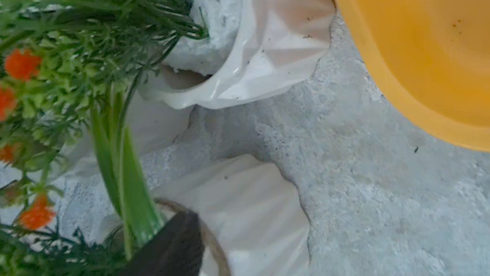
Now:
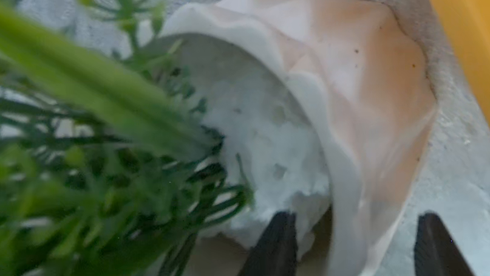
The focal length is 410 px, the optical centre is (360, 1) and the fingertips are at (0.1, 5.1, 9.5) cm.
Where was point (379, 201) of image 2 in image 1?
[271, 13]
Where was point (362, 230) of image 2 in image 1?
[255, 21]
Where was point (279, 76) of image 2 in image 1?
out of view
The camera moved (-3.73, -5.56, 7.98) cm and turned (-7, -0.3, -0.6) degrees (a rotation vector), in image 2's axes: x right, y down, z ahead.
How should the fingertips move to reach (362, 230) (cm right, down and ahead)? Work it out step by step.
In image 1: (255, 21)
Lens distortion: small
With the camera's turn undone = (255, 21) rotated by (7, 0.3, 0.6) degrees = (257, -30)
Shift in y = -30 - 230 = -260 px
Pixels from centre = -30 - 1 = -31 px
Depth = (focal length * move down - pixels from centre * move ahead) / shift = (410 * (-5.56) - (-31) * 7.98) / (-260) = (-2279.6 - (-247.38)) / (-260) = -2032.22 / (-260) = 7.8 cm
Right of the camera ≈ 0.0 cm
Down from the camera ≈ 4.1 cm
Offset = (right, down, depth) - fingertips = (0.0, 4.1, 7.8) - (0.1, 5.1, 9.5) = (-0.1, -1.0, -1.7) cm
Would the fingertips close on that exact spot? maybe
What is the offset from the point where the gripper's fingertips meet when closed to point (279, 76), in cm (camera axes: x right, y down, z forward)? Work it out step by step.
In image 1: out of view, so can't triangulate
Depth ≈ 9.2 cm
Right of the camera = (x - centre x) * depth / focal length = (279 - 360) * 9.2 / 410 = -1.8 cm
Down from the camera = (y - centre y) * depth / focal length = (76 - 1) * 9.2 / 410 = 1.7 cm
Offset = (right, down, depth) - fingertips = (-1.8, 1.7, 9.2) - (0.1, 5.1, 9.5) = (-1.9, -3.4, -0.3) cm
Would the fingertips close on that exact spot? no
